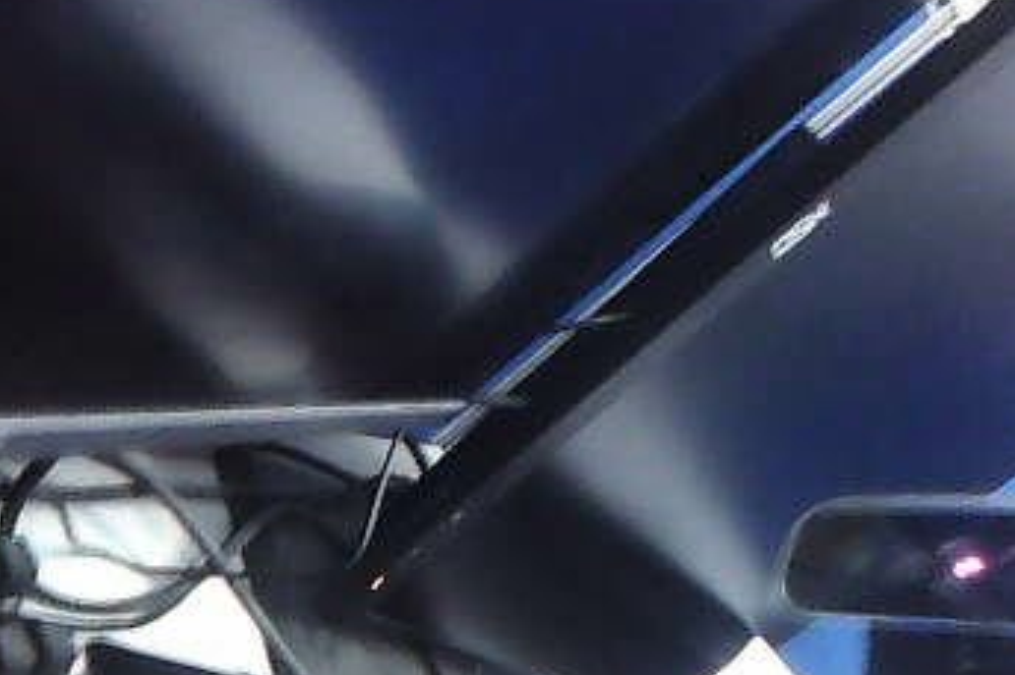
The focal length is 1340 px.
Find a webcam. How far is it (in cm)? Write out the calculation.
Pixel: (1004, 564)
Edges: (999, 633), (1003, 497)
Apparent size = √((1003 − 999)² + (633 − 497)²) = 136 px
Actual size ≈ 2.5 cm
Distance from the camera = focal length × actual size ÷ apparent size = 1340 × 2.5 ÷ 136 = 24.6 cm
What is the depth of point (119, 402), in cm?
34.8
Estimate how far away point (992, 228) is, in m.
0.59
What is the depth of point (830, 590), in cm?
26.2
